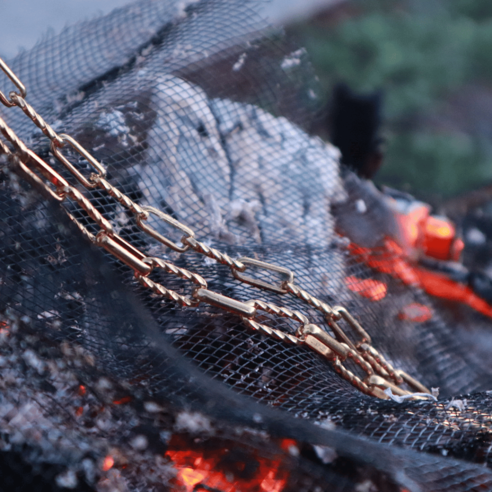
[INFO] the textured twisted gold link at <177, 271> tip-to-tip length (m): 0.014
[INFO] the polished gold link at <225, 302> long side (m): 0.014
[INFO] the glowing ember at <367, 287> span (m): 0.012
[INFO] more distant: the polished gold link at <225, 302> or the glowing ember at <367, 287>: glowing ember
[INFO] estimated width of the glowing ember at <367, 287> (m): 0.005
